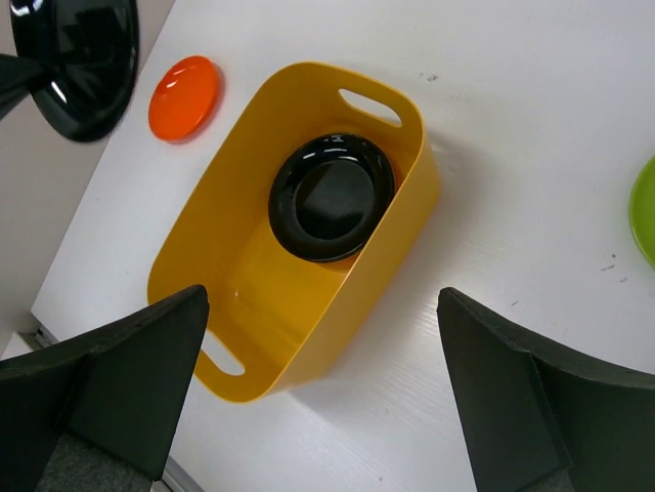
### From the tips of the fingers, how far forward along the approach axis is the green plate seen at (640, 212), in cm? Answer in JSON.
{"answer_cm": 15.2}

### From the tips of the fingers, how far forward along the approach axis is the smooth yellow-orange plastic bin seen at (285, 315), in cm? Answer in JSON.
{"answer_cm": 15.8}

### In this wrist-cam shot, is the smooth yellow-orange plastic bin right of the fingers? Answer in JSON.
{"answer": false}

### For alignment with the green plate, would you move the gripper left or right? Answer in JSON.
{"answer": "right"}

